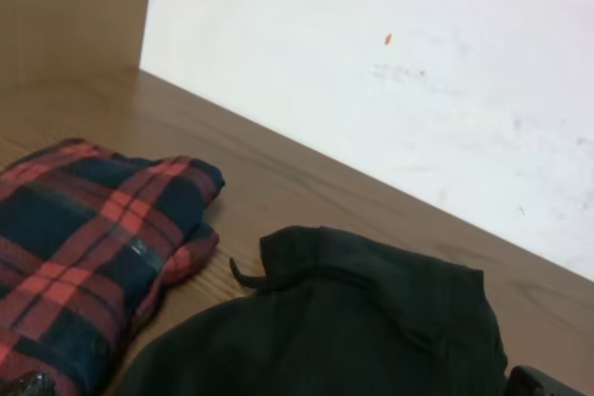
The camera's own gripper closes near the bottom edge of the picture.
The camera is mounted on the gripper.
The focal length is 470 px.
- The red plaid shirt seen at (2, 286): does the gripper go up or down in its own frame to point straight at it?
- down
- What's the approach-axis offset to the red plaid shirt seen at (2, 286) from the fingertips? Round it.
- 13cm
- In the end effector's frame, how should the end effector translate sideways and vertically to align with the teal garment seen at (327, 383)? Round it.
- 3cm right / 11cm down
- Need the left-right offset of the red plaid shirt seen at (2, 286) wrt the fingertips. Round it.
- 14cm left
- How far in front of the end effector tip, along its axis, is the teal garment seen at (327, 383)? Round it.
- 12cm
